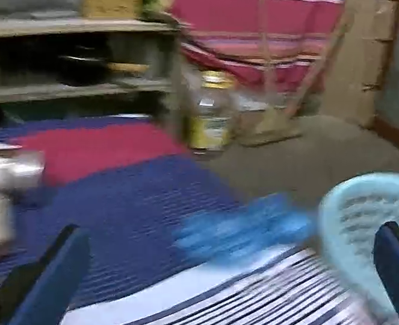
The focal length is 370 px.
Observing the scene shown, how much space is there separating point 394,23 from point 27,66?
5.385 ft

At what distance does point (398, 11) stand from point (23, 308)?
1935 millimetres

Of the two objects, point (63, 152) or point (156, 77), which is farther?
point (156, 77)

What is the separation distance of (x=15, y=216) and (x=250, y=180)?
109.2 centimetres

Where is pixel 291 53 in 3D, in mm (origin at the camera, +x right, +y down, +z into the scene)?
(436, -520, 1693)

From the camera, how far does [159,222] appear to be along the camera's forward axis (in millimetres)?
366

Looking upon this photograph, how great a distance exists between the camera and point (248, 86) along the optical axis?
1664mm

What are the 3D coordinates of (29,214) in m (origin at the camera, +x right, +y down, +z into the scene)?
(-0.176, 0.056, 0.355)

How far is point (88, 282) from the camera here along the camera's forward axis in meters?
0.295

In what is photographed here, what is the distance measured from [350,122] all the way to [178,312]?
186.5 cm

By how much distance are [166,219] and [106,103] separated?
37.69 inches

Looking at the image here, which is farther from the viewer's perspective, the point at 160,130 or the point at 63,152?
the point at 160,130

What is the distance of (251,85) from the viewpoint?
1.667 m

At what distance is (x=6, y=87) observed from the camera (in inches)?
39.11

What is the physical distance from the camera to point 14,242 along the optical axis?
31.9cm

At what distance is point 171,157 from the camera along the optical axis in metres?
0.465

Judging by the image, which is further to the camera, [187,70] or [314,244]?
[187,70]

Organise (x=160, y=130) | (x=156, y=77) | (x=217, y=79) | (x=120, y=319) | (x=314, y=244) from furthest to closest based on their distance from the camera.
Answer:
(x=217, y=79), (x=156, y=77), (x=160, y=130), (x=314, y=244), (x=120, y=319)

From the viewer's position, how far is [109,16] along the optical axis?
0.963m

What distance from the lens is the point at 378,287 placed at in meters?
0.289

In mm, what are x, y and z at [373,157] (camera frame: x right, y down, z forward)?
(812, -12, 1613)

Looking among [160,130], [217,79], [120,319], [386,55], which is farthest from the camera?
[386,55]

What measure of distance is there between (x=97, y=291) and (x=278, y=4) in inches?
61.95
